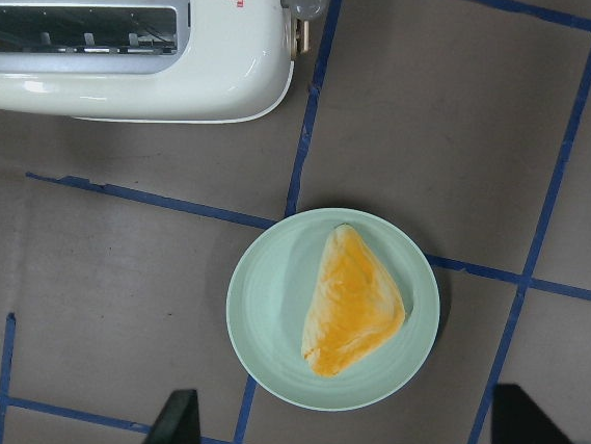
[INFO] the pale green plate at (273, 316) depth (from camera): 45.9 centimetres
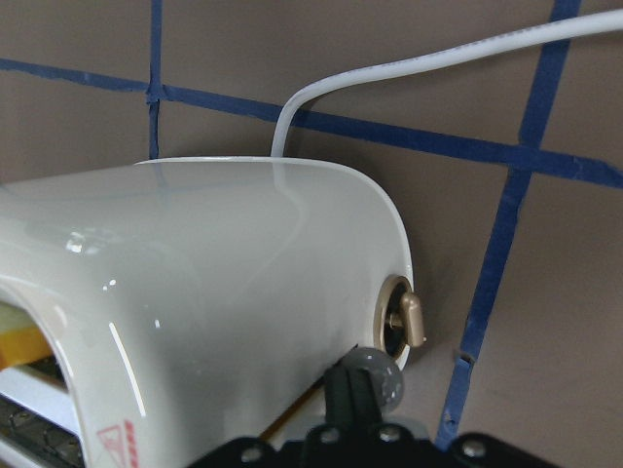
[INFO] the small side knob at (406, 317) depth (from camera): 19.4 centimetres
